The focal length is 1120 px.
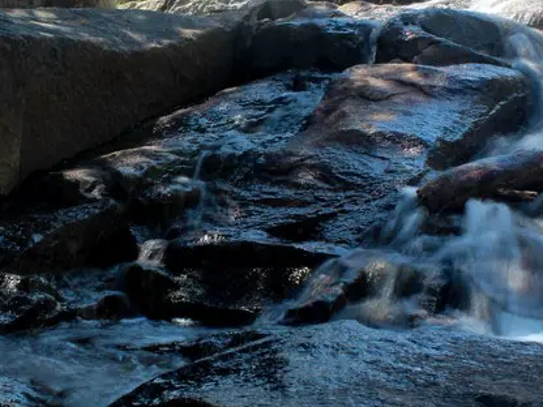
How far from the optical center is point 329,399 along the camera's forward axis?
301cm

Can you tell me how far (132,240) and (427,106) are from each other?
225 cm

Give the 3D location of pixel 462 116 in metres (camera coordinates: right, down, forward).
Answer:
(1.23, -0.56, 7.37)

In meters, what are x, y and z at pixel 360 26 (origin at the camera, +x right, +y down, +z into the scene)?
(0.72, -1.43, 9.12)

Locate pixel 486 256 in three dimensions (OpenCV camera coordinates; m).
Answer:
(1.12, 0.27, 6.00)

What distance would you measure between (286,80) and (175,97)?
93 centimetres

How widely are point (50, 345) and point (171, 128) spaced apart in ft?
9.07

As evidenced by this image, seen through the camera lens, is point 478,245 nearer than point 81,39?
Yes

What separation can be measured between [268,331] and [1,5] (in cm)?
533

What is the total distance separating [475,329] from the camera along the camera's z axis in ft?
17.8

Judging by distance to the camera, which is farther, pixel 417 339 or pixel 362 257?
pixel 362 257

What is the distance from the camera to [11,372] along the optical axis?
4.76 m

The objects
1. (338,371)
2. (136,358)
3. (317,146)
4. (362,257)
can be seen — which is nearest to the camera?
(338,371)

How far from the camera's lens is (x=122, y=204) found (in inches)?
256

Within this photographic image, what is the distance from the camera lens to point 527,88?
324 inches

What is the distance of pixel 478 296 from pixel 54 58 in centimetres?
300

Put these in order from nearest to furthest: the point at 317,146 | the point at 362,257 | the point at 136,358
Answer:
the point at 136,358 < the point at 362,257 < the point at 317,146

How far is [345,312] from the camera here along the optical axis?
5.50 metres

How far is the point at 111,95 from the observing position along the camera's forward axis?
24.5 ft

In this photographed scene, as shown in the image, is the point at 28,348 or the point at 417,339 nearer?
the point at 417,339

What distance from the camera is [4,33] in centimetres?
658

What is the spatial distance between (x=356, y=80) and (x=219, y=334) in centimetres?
322

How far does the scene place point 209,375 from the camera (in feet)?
11.0
